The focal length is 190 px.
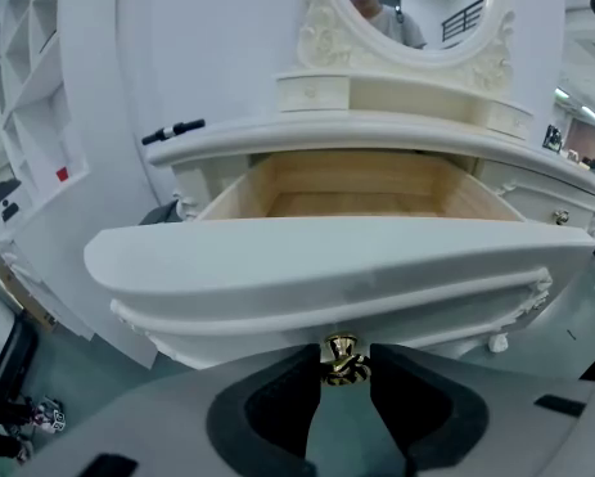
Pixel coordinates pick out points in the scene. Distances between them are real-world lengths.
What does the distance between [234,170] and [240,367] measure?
27.5cm

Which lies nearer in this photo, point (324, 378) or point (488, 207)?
point (324, 378)

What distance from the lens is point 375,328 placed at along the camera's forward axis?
91 mm

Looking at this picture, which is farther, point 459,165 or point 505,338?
point 505,338

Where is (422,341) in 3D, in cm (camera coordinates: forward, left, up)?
(9.3, -7.4, -6.4)

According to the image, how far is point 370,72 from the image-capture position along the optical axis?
34.9cm

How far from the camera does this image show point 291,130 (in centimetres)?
19.5

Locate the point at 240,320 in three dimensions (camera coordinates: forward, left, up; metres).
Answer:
(0.097, 0.030, -0.042)

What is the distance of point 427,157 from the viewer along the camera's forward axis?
25.0cm

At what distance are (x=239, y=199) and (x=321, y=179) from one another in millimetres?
145

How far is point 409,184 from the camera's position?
287 mm

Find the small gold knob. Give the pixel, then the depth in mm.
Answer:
(342,355), 87 mm

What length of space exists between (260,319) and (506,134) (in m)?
0.701

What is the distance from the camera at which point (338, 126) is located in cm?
18.7

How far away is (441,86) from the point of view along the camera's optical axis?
319 mm

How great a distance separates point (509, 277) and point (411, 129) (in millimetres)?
180

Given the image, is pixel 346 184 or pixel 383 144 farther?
pixel 346 184

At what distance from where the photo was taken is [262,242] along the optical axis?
0.099 meters
